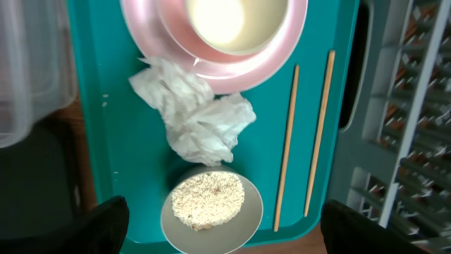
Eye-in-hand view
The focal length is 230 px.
Q1. As seen in the frame, should the white bowl at (237, 25) be carried up or down to reach the pink dish at (230, 77)?
A1. down

Q2. The spot occupied by the pink dish at (230, 77) is where the tissue at (206, 121) needs to end up; what move in the camera's left/right, up/down and forward/back directions gets it there?
A2. right 2.5 cm, up 4.9 cm and forward 2.9 cm

Q3. Which lateral side of the white bowl at (237, 25), as seen in the photo, are the fingertips on?
A3. left

